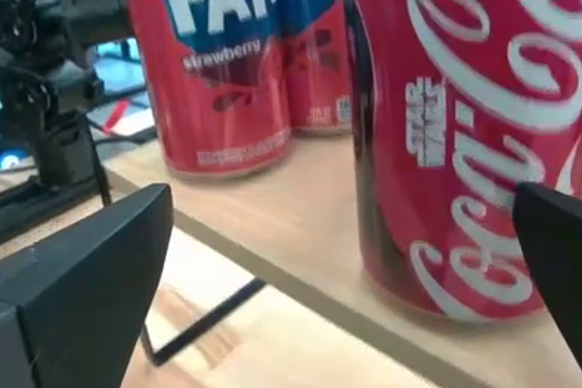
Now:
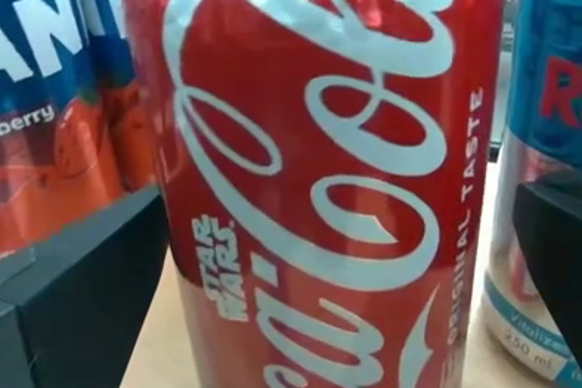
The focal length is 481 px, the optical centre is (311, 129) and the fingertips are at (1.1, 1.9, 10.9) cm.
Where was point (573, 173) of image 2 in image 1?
out of view
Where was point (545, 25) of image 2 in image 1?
out of view
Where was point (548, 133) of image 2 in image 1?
out of view
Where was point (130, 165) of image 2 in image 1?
[293, 102]
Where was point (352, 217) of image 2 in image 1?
[533, 69]
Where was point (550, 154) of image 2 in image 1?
out of view
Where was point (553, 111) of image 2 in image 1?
out of view
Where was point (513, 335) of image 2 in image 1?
out of view
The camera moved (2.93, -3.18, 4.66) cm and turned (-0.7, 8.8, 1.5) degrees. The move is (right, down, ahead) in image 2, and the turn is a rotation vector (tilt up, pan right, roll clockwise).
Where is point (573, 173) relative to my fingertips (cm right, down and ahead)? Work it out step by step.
Same point in image 1: out of view, so can't triangulate
Estimated depth ≈ 9.9 cm
Right of the camera = (x - centre x) * depth / focal length = (573 - 311) * 9.9 / 481 = 5.4 cm
Down from the camera = (y - centre y) * depth / focal length = (173 - 129) * 9.9 / 481 = 0.9 cm
Offset = (right, down, depth) - fingertips = (5.4, 0.9, 9.9) - (1.1, 1.9, 10.9) = (4.3, -1.0, -1.0) cm
Would closing now pinch that exact spot? maybe
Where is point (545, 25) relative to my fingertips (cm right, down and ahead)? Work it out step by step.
Same point in image 1: out of view, so can't triangulate
Estimated depth ≈ 9.7 cm
Right of the camera = (x - centre x) * depth / focal length = (545 - 311) * 9.7 / 481 = 4.7 cm
Down from the camera = (y - centre y) * depth / focal length = (25 - 129) * 9.7 / 481 = -2.1 cm
Offset = (right, down, depth) - fingertips = (4.7, -2.1, 9.7) - (1.1, 1.9, 10.9) = (3.6, -4.0, -1.2) cm
Would closing now pinch that exact spot? no
